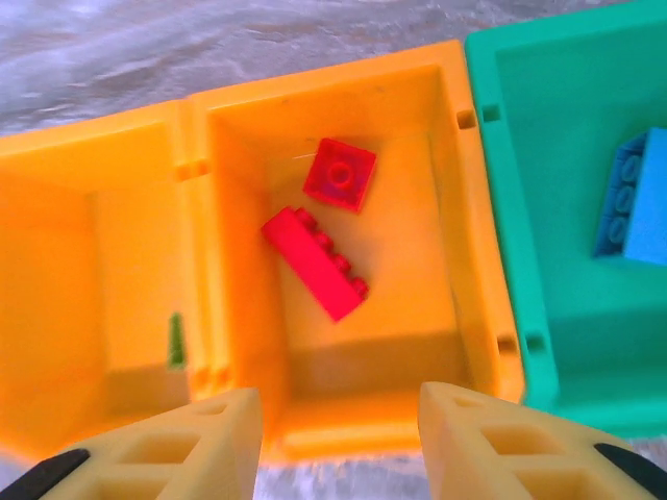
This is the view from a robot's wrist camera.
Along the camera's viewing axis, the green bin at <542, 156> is 226mm out.
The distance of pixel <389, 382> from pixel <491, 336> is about 92mm.
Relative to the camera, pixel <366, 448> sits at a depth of 193mm.
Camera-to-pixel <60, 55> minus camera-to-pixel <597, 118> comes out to 61mm.
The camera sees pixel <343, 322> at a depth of 236mm.
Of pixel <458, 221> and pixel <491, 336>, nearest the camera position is pixel <491, 336>.
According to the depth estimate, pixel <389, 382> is 229mm from the camera.
